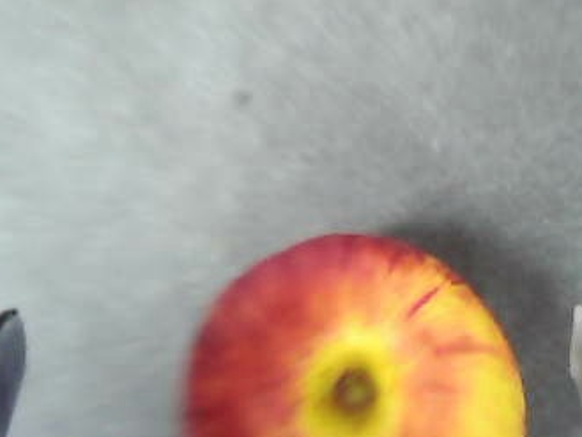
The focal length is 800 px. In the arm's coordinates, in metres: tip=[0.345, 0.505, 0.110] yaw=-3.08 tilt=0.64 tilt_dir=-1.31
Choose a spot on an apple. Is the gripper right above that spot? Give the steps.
Apple: pixel (356, 388)
Going straight down, the gripper lands at: (322, 338)
Error right in the picture ≈ 0.006 m
Error up in the picture ≈ -0.009 m
Picture right, in the arm's axes = (cos(yaw), sin(yaw)) = (cos(-3.08), sin(-3.08)) = (-0.998, -0.062)
Picture up, in the arm's axes = (-sin(yaw), cos(yaw)) = (0.062, -0.998)
Move = error right · picture right + error up · picture up = 0.006 · (-0.998, -0.062) + (-0.009) · (0.062, -0.998) = (-0.007, 0.009) m
Target = tip + move = (0.345, 0.505) + (-0.007, 0.009) = (0.338, 0.514) m
Distance to move = √((-0.007)² + 0.009²) = 0.011 m
Lined up (within 0.02 m)? 0.011 < 0.02, so yes
